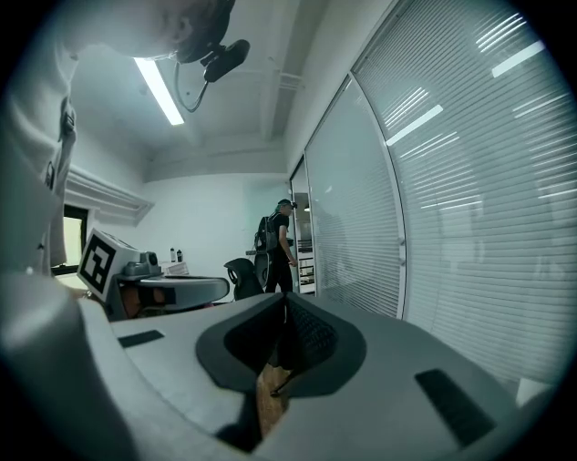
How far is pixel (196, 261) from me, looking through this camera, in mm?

roughly 2100 millimetres

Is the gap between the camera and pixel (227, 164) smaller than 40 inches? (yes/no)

no

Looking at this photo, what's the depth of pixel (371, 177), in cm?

roughly 71.4 centimetres

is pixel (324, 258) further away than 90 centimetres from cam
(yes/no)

yes

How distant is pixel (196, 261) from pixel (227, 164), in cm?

roughly 187.3 centimetres

